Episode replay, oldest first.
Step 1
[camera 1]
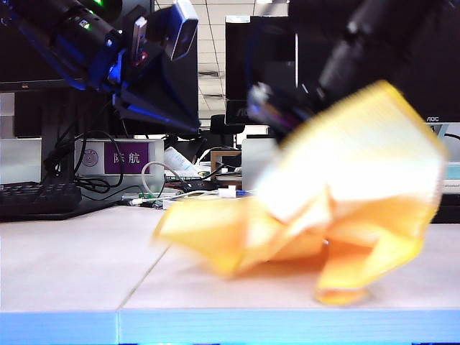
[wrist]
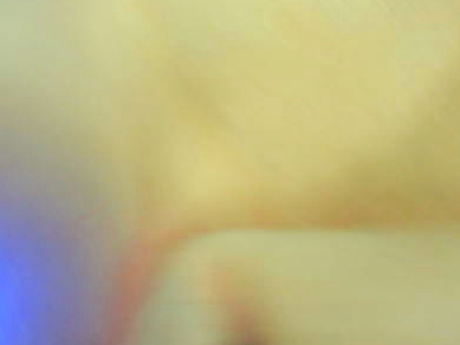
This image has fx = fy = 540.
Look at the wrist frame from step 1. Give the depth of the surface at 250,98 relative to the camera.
142 mm
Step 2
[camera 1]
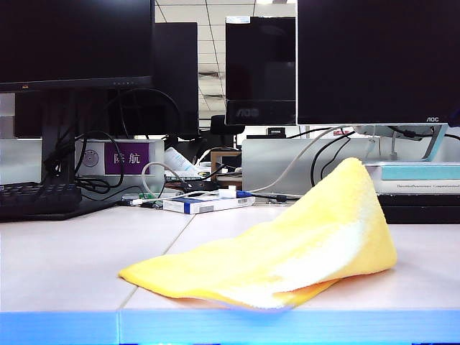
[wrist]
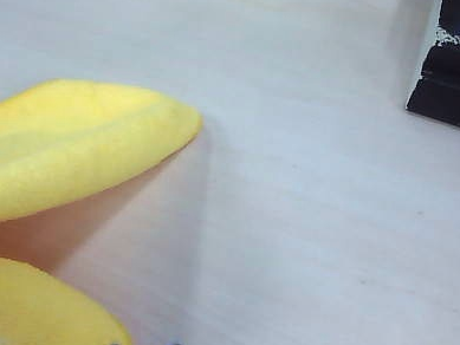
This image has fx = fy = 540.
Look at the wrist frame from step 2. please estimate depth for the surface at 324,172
325 mm
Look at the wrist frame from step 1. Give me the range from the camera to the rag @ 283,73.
141 mm
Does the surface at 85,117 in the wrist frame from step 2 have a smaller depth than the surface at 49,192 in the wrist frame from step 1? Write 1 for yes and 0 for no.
0
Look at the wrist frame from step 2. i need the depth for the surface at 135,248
275 mm
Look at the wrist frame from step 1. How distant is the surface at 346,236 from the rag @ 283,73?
44 mm
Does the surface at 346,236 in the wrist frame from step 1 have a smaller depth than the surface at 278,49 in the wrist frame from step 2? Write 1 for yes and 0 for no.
1
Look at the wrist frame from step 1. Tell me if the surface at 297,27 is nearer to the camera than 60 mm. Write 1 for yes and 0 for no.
0
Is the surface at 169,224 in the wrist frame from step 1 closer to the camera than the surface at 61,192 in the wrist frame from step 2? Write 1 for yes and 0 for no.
1
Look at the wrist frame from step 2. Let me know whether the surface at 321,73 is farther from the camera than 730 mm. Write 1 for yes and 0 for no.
0
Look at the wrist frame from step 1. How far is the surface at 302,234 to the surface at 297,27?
54 mm
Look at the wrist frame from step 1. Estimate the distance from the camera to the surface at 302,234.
134 mm
